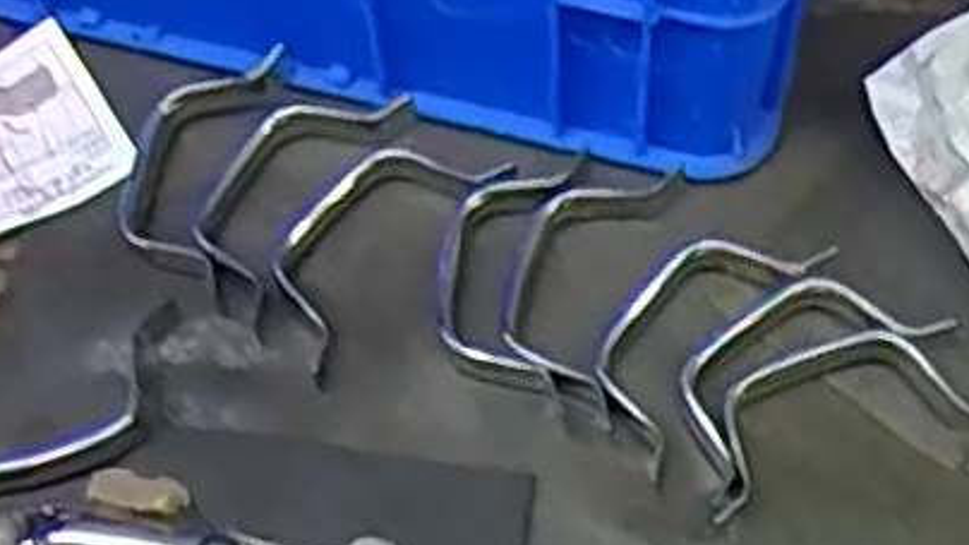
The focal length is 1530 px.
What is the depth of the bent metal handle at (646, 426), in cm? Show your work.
Opposite edges: (830, 247), (650, 479)
Physical size ≈ 11.7 cm
Apparent size = √((830 − 650)² + (479 − 247)²) = 294 px
Distance from the camera = focal length × physical size ÷ apparent size = 1530 × 11.7 ÷ 294 = 60.9 cm
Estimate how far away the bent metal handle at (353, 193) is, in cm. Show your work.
Opposite edges: (514, 164), (315, 379)
Physical size ≈ 12.2 cm
Apparent size = √((514 − 315)² + (379 − 164)²) = 293 px
Distance from the camera = focal length × physical size ÷ apparent size = 1530 × 12.2 ÷ 293 = 63.7 cm
